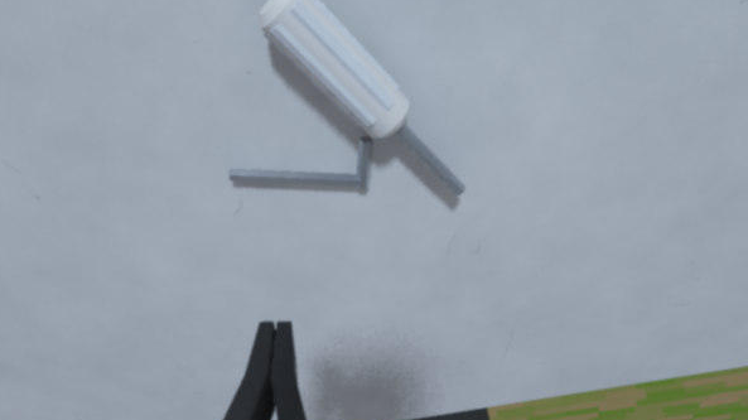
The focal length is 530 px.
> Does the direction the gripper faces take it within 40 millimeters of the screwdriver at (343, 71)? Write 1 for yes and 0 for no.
0
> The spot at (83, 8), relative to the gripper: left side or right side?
left
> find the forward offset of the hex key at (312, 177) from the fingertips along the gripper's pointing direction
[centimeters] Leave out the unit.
9.0
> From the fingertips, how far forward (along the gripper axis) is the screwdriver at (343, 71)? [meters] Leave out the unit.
0.074
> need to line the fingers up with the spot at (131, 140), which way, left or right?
left
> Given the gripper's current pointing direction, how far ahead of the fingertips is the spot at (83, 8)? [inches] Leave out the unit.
3.7
